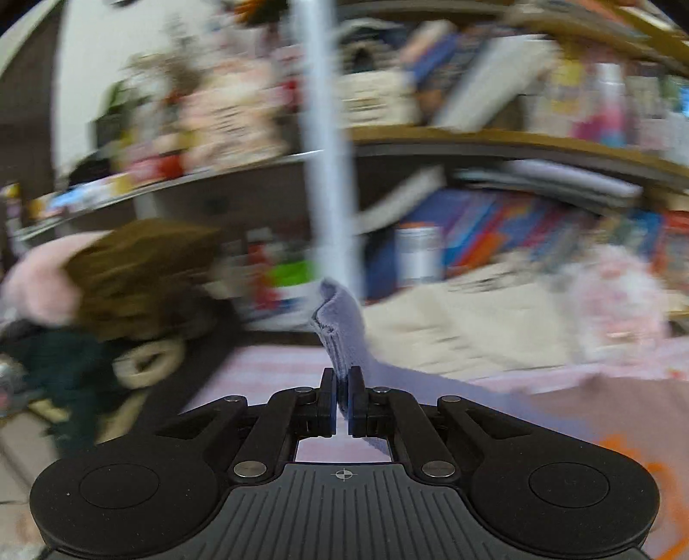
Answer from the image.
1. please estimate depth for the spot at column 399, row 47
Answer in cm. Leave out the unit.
36.0
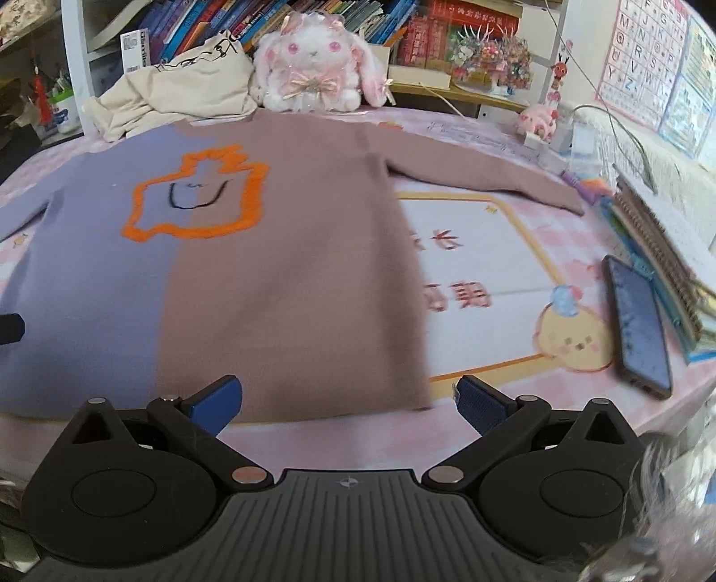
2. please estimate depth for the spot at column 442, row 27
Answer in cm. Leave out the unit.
46.4
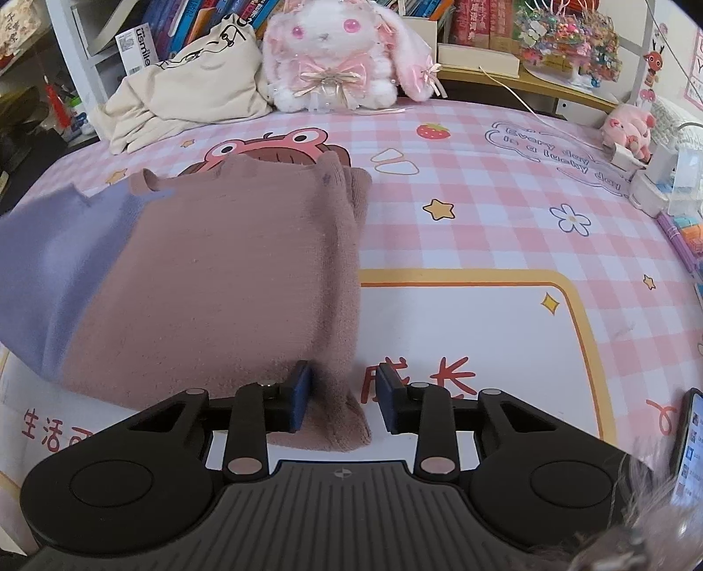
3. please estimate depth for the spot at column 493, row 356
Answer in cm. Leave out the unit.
17.0
